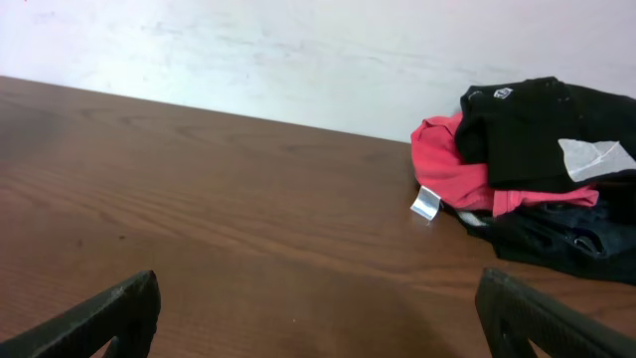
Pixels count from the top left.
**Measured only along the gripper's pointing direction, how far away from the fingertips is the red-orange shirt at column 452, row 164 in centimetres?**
About 31.0 cm.

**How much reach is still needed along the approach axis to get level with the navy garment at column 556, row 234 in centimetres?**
About 21.4 cm.

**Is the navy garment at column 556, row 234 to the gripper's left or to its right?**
Right.

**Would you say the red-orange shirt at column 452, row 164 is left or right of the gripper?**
Right.

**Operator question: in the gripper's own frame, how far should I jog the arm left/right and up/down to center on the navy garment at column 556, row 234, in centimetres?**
25.6 cm to the right, 12.4 cm down.

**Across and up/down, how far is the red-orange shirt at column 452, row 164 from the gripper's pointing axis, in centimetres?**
17.3 cm to the right, 8.4 cm down.

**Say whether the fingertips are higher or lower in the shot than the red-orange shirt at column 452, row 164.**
Lower.

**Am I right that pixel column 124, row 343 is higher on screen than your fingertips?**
No.

